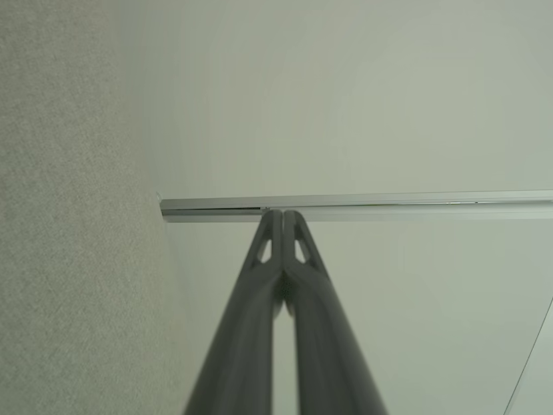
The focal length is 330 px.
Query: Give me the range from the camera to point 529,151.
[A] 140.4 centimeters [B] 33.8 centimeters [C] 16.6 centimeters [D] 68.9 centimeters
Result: D
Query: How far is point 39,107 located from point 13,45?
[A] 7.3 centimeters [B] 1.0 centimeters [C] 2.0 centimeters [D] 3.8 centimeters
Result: D
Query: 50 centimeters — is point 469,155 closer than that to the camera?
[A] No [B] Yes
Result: A
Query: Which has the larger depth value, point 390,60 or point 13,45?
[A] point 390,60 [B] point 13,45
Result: A
